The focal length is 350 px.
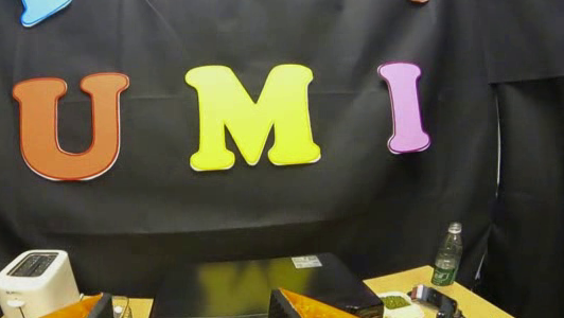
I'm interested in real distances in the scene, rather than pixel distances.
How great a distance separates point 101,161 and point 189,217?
26.6 centimetres

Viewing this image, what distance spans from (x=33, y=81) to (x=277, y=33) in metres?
0.666

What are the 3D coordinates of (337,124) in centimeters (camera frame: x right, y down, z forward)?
(15.1, -10.2, 89.4)

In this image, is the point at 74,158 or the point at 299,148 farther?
the point at 299,148

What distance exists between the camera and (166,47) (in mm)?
778

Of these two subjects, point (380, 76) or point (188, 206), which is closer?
point (188, 206)

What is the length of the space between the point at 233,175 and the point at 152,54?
404 millimetres

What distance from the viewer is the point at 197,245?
2.576 feet

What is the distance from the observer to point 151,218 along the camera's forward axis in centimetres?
75.6

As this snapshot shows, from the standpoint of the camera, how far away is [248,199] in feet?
2.704

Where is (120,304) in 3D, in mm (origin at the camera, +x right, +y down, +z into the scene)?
(-317, 354, 587)

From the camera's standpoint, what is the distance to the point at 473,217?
103.2cm

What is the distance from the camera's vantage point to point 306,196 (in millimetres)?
866

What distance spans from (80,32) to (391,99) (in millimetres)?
875

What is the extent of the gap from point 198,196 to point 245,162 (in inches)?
5.81

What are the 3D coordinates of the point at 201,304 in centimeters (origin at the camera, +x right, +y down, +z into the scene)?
(-10.1, 23.5, 42.7)

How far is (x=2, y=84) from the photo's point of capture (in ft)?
2.096

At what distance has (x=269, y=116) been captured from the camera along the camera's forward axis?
33.23 inches

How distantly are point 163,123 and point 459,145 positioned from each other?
2.969ft

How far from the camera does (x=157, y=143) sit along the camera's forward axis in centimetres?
76.6
